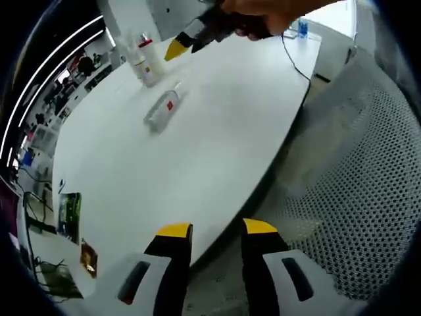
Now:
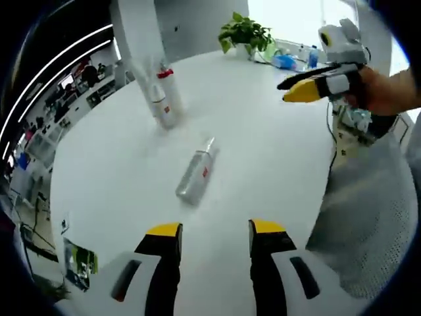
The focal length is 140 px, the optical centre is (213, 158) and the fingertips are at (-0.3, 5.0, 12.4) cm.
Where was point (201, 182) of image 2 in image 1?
[166, 113]
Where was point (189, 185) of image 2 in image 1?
[155, 115]
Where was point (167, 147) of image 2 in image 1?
[147, 98]
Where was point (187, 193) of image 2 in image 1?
[154, 120]
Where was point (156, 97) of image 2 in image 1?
[137, 61]
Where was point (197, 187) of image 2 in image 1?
[161, 117]
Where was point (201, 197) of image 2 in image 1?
[166, 126]
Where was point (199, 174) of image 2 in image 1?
[164, 107]
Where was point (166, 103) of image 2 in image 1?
[146, 64]
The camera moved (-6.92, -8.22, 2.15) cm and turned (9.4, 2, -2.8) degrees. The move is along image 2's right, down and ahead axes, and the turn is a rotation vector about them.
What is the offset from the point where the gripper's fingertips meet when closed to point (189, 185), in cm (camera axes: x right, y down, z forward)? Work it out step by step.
Same point in image 1: (155, 115)
Lens distortion: too large to triangulate
Depth ≈ 19.6 cm
Right of the camera = (x - centre x) * depth / focal length = (189 - 213) * 19.6 / 140 = -3.4 cm
Down from the camera = (y - centre y) * depth / focal length = (185 - 158) * 19.6 / 140 = 3.8 cm
From the fingertips = (right, down, depth) - fingertips = (-3.4, 3.8, 19.6) - (-0.3, 5.0, 12.4) = (-3.1, -1.2, 7.2) cm
Between the fingers? no
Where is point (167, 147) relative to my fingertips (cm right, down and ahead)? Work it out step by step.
Same point in image 1: (147, 98)
Lens distortion: too large to triangulate
Depth ≈ 29.3 cm
Right of the camera ≈ -9.9 cm
Down from the camera ≈ -2.4 cm
From the fingertips = (right, down, depth) - fingertips = (-9.9, -2.4, 29.3) - (-0.3, 5.0, 12.4) = (-9.6, -7.4, 16.9) cm
Between the fingers? no
